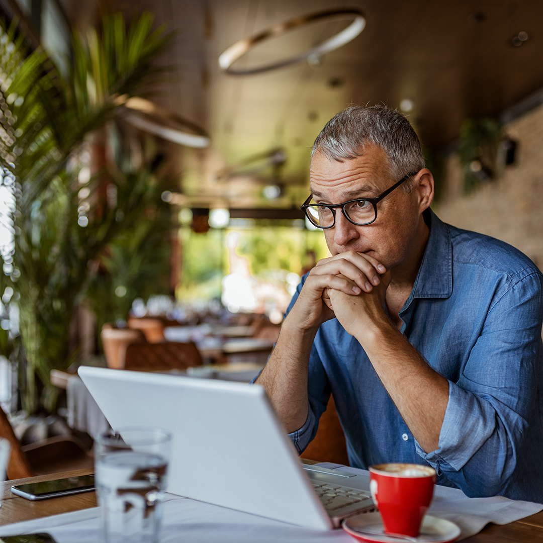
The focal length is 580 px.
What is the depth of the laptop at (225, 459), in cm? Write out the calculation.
Edges: (78, 370), (371, 507)
Real size across the view: about 40.2 cm
Size in the image = sqrt((371 - 78)^2 + (507 - 370)^2) = 323 px
Distance = focal length * real size / size in the image = 580 * 40.2 / 323 = 72.2 cm
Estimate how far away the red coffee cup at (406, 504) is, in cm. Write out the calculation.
Edges: (402, 463), (402, 535)
Real size across the view: about 8.4 cm
Size in the image = 535 - 463 = 72 px
Distance = focal length * real size / size in the image = 580 * 8.4 / 72 = 67.7 cm
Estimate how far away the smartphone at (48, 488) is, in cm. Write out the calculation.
Edges: (14, 493), (94, 481)
Real size across the view: about 12.8 cm
Size in the image = sqrt((94 - 14)^2 + (493 - 481)^2) = 81 px
Distance = focal length * real size / size in the image = 580 * 12.8 / 81 = 91.7 cm
